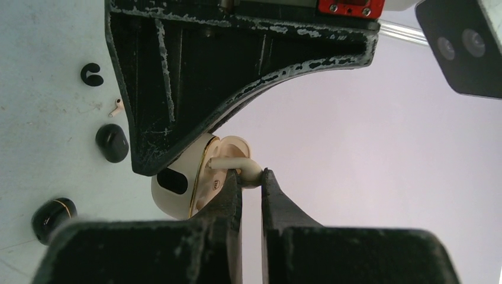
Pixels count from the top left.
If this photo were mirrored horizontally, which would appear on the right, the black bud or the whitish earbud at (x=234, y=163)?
the black bud
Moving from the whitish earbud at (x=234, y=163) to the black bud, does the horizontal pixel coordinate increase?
no
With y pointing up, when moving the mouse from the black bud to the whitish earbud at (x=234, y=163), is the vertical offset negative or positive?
negative
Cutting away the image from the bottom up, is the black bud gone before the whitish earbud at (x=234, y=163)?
no
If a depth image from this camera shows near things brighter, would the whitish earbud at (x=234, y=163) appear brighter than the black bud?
yes
